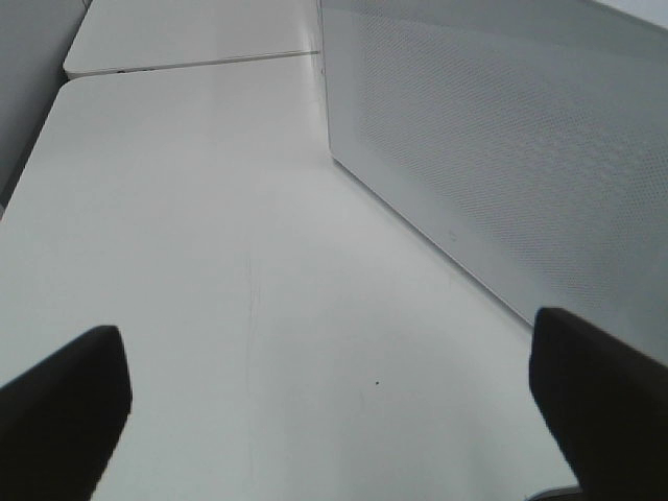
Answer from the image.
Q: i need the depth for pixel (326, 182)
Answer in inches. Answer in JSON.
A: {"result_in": 20.8}
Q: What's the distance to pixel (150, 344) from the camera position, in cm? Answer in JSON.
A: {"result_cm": 41.5}
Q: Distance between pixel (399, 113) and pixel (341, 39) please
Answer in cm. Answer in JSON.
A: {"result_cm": 7.9}
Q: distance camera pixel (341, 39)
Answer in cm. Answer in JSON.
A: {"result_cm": 42.1}
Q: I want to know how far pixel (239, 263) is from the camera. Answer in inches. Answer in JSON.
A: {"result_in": 18.3}
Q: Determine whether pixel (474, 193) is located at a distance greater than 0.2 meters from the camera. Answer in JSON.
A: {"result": true}
